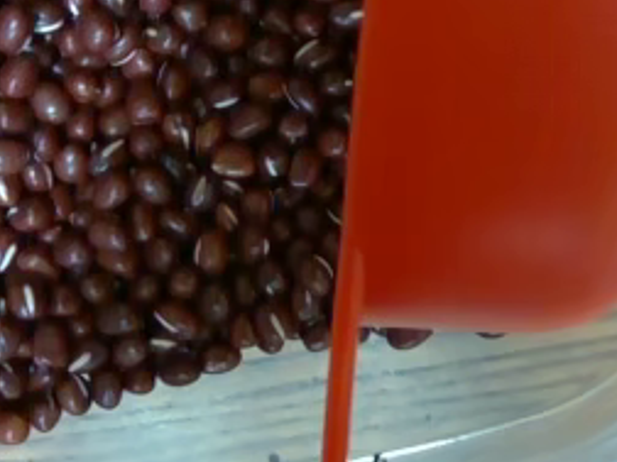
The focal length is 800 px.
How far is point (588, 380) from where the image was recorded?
0.634 feet

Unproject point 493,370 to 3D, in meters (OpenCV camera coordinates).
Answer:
(0.045, 0.034, 0.191)

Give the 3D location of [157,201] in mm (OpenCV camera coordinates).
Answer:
(-24, -5, 131)

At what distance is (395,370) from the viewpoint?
19.0cm

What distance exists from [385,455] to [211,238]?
0.309ft

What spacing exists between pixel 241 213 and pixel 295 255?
0.01 meters

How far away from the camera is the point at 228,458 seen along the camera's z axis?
0.655 ft

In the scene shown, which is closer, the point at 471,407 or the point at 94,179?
the point at 94,179

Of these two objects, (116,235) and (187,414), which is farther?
(187,414)

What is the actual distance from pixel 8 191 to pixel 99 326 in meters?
0.03

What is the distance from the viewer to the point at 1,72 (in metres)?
0.12

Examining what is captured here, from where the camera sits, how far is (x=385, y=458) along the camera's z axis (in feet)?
0.65

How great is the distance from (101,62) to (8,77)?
1.4cm

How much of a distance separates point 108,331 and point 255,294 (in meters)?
0.03

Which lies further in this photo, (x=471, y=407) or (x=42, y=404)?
(x=471, y=407)

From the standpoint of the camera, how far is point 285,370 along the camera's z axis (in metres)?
0.19

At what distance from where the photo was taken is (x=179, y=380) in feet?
0.45

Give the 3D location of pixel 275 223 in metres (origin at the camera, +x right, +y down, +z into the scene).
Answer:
(-0.005, -0.001, 0.134)

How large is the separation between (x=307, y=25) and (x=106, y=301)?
0.06 metres

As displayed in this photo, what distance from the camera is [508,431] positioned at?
198 mm

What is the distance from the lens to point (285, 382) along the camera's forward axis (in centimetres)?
19.0
